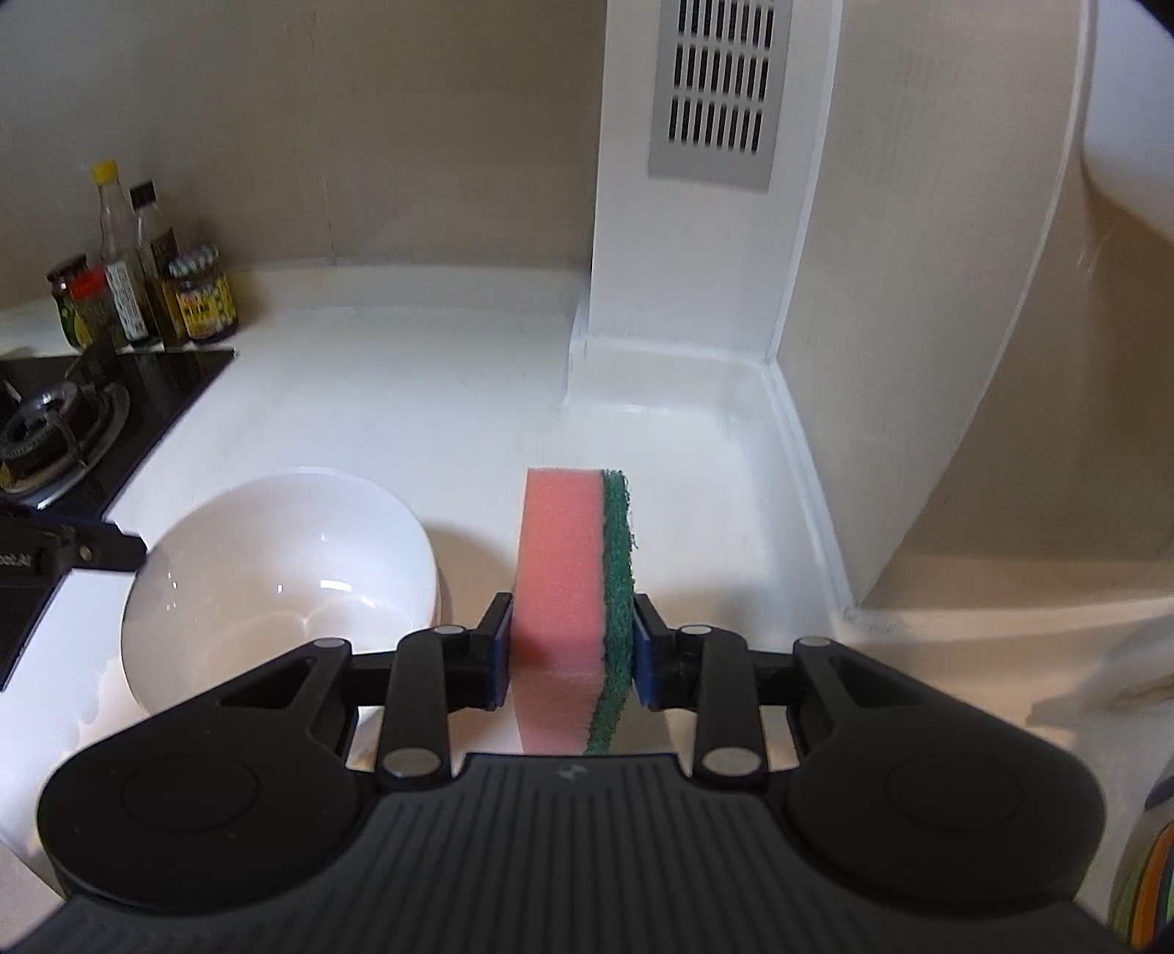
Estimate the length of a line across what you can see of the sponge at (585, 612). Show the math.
Real size ≈ 2.7 cm
Endpoints: (513, 612), (631, 612)
Apparent size = 631 - 513 = 118 px
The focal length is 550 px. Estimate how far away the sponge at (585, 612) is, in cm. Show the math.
Depth = focal length × real size / apparent size = 550 × 2.7 / 118 = 12.6 cm
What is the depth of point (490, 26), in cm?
36.1
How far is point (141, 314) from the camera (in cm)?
47.4
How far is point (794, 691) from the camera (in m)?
0.082
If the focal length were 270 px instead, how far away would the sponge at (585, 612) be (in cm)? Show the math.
Depth = focal length × real size / apparent size = 270 × 2.7 / 118 = 6.2 cm
